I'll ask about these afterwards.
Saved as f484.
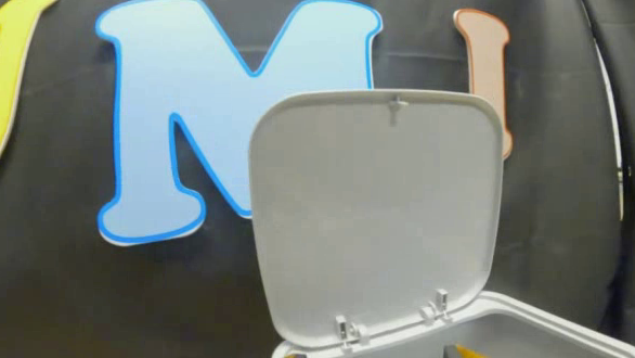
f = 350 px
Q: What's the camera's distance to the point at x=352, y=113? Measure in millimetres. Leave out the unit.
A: 229
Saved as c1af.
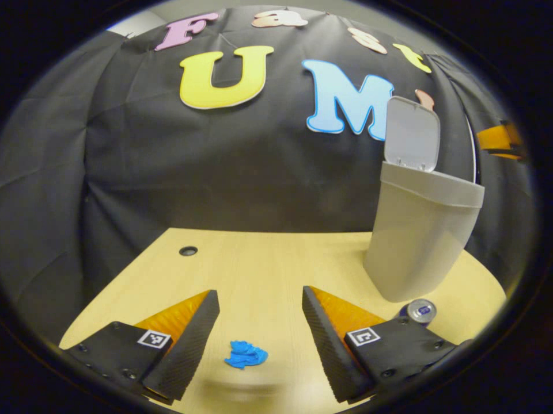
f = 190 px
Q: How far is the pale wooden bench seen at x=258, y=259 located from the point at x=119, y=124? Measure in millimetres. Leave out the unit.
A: 804
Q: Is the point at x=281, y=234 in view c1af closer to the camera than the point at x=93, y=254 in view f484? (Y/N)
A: N
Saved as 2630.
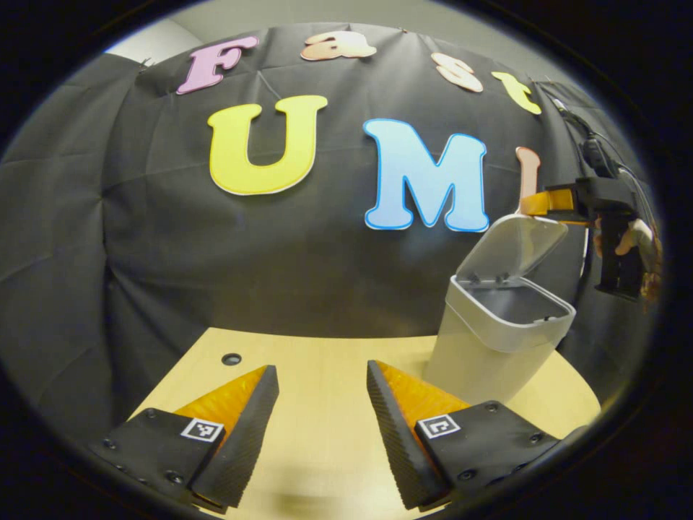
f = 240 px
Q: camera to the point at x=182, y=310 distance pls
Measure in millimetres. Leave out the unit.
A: 626
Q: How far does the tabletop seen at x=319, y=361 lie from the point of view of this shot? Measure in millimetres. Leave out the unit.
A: 572
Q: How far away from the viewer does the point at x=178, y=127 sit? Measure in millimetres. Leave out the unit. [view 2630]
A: 487
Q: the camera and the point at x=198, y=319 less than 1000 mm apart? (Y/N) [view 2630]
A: Y
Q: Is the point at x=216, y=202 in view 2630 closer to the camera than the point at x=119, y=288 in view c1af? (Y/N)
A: N
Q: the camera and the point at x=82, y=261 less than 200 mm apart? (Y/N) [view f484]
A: N
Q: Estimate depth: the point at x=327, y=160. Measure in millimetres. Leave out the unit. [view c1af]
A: 566
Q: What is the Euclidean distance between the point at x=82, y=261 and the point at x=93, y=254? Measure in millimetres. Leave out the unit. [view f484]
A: 21
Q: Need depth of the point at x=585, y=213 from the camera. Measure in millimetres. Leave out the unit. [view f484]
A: 647
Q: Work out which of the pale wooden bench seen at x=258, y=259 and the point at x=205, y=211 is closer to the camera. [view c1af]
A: pale wooden bench seen at x=258, y=259
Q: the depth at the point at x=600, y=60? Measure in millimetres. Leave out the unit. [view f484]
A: 648
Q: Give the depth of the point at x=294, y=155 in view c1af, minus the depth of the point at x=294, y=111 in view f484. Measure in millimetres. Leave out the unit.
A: 339
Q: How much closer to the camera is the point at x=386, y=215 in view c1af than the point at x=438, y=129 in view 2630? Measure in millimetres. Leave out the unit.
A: 166
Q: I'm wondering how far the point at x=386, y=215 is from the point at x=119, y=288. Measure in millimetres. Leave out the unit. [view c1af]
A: 665
